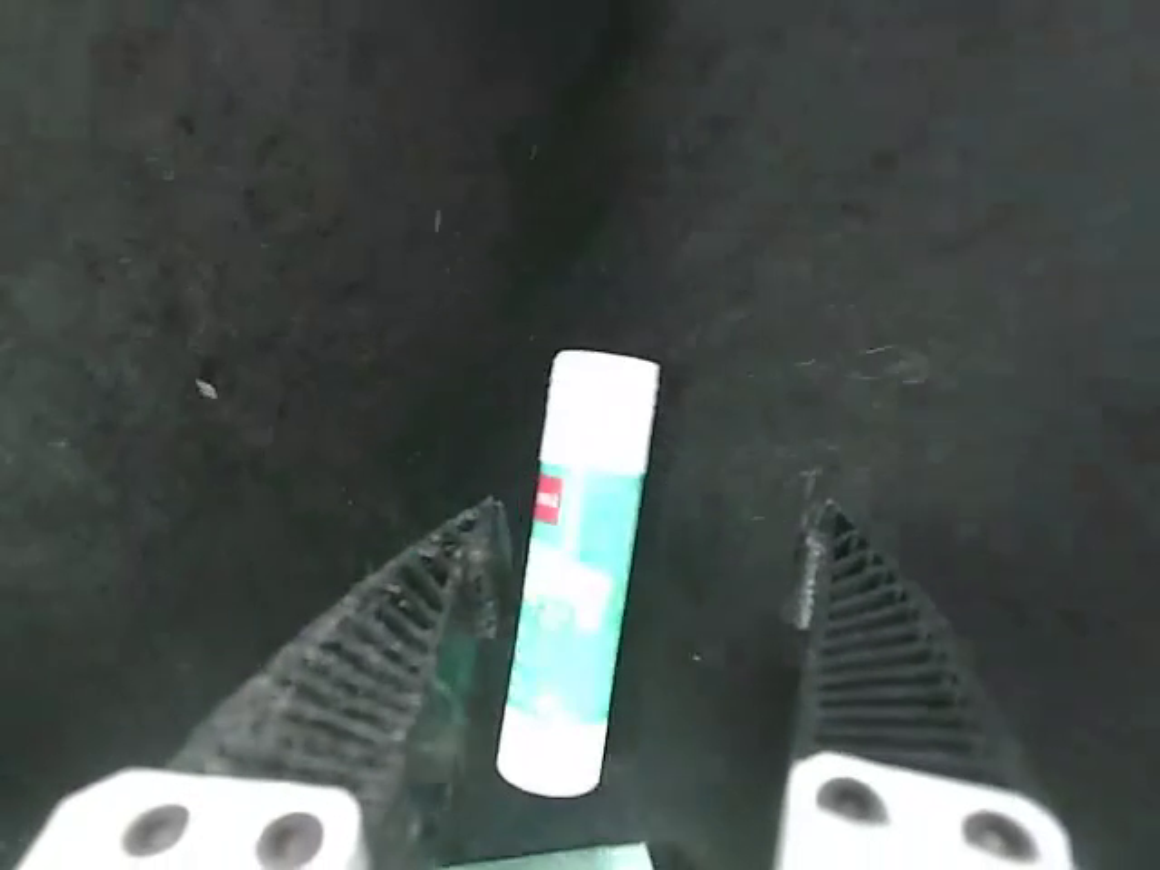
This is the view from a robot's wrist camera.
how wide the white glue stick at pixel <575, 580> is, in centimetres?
2.0cm
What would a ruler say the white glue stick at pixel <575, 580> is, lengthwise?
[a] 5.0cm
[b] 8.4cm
b
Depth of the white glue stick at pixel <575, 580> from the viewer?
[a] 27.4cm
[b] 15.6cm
b
